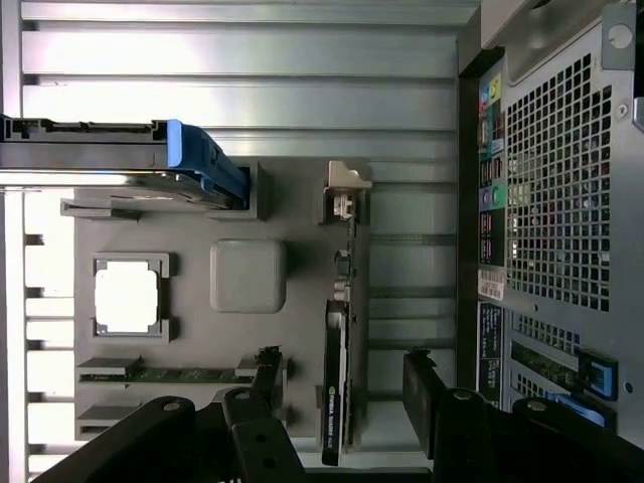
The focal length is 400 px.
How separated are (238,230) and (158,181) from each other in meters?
0.142

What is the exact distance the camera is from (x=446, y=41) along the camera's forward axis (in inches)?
11.59

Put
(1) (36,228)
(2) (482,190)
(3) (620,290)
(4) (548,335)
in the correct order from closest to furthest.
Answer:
1. (3) (620,290)
2. (4) (548,335)
3. (2) (482,190)
4. (1) (36,228)

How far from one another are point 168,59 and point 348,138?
14.8cm

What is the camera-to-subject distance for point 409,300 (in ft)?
0.988

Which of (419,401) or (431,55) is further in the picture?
(431,55)

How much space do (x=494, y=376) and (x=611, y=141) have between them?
188mm

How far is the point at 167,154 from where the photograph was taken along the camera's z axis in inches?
5.62

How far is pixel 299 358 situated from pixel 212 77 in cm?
22.1

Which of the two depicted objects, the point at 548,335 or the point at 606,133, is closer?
the point at 606,133

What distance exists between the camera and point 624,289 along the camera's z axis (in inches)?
5.93

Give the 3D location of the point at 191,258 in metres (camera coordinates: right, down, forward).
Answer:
(-0.095, 0.009, 0.292)

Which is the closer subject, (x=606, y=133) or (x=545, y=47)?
(x=606, y=133)

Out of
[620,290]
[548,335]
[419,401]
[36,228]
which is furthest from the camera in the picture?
[36,228]

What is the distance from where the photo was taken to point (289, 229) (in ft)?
0.966

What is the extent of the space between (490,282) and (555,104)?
118mm

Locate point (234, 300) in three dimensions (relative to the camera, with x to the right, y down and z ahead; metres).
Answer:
(-0.033, 0.021, 0.153)

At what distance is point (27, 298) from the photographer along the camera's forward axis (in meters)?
0.299

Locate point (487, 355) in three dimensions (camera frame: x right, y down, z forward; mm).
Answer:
(121, 79, 285)

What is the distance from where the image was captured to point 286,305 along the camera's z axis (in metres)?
0.295

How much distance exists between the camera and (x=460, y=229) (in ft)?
0.931

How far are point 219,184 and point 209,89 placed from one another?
14.4 cm

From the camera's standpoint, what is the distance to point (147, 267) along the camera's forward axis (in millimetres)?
278
